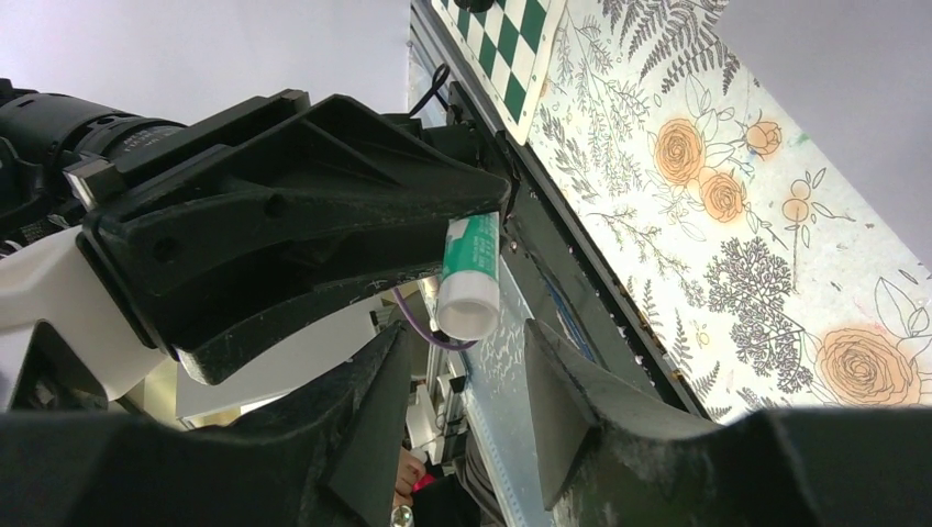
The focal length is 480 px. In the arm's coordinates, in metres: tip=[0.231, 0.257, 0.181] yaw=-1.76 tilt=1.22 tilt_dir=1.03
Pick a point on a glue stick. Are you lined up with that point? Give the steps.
Glue stick: at (467, 299)
Where the gripper would land if lowered vertically: (850, 232)
Gap right in the image ≈ 0.004 m
Gap up in the image ≈ 0.013 m (measured parallel to the ground, though from here the point appears below the landing spot)
Image right, in the arm's axes = (cos(yaw), sin(yaw)) = (cos(-1.76), sin(-1.76)) = (-0.188, -0.982)
Image up, in the arm's axes = (-sin(yaw), cos(yaw)) = (0.982, -0.188)
Move = gap right * image right + gap up * image up = 0.004 * (-0.188, -0.982) + 0.013 * (0.982, -0.188) = (0.012, -0.006) m
New position = tip + move = (0.231, 0.257) + (0.012, -0.006) = (0.243, 0.251) m
Length of the move = sqrt(0.012^2 + (-0.006)^2) = 0.013 m
Lined up (within 0.02 m)? 0.013 < 0.02, so yes
